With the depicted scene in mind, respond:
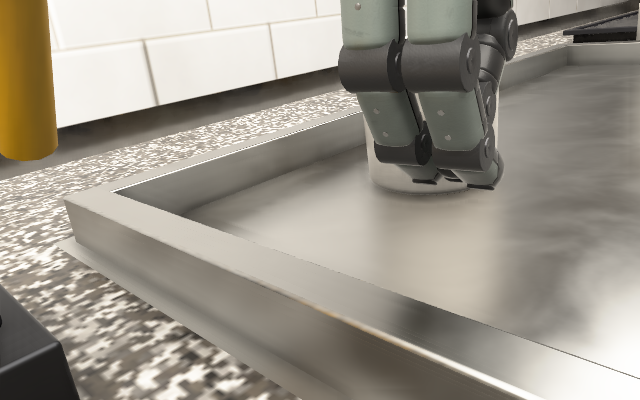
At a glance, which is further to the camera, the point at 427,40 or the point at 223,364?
the point at 223,364

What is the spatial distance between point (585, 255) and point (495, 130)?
117 millimetres

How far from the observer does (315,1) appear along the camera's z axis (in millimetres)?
895

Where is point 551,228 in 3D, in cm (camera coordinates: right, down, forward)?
(11.8, 1.4, 26.3)

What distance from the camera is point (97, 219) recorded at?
0.280 m

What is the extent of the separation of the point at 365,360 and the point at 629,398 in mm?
68

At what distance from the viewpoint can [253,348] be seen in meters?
0.196

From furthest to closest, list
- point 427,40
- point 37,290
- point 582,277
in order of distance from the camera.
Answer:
point 37,290 > point 582,277 > point 427,40

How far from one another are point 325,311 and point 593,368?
7.4cm

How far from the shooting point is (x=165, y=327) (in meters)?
0.217

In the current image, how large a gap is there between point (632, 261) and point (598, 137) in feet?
0.699

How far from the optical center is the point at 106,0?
64.9 centimetres

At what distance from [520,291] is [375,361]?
0.091 metres

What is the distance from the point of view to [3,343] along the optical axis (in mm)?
159

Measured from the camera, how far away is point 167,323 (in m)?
0.220

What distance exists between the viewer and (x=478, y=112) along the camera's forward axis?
15.7 cm

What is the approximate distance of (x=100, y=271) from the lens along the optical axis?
27.7cm

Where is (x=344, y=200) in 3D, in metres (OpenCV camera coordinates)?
(0.016, 0.000, 0.337)

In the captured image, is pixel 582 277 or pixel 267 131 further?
pixel 267 131

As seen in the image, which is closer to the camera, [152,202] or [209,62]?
[152,202]

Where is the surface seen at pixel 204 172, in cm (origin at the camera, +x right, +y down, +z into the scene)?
(-8.0, -1.9, 35.6)

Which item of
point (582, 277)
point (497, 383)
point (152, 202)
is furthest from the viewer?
point (152, 202)

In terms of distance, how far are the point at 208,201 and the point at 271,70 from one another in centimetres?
53.4
